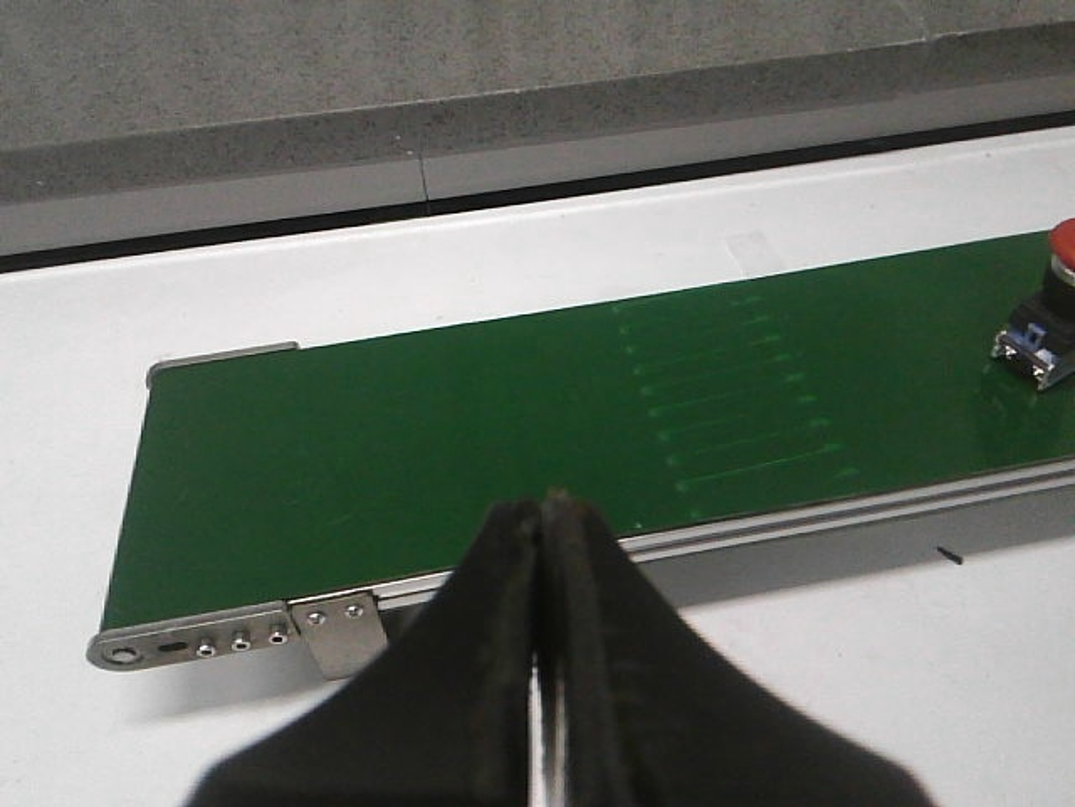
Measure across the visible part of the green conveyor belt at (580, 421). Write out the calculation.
Actual size ~ 42.0 cm
Opposite edges: (128, 501), (988, 349)
Size in the image = sqrt((988 - 128)**2 + (501 - 349)**2) = 873 px
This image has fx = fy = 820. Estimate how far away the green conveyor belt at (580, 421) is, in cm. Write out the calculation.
Depth = focal length * actual size / size in the image = 820 * 42.0 / 873 = 39.5 cm
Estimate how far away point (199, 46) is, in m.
0.596
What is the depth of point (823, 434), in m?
0.385
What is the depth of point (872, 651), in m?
0.383
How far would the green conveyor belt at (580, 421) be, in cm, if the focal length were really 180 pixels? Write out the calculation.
Depth = focal length * actual size / size in the image = 180 * 42.0 / 873 = 8.7 cm
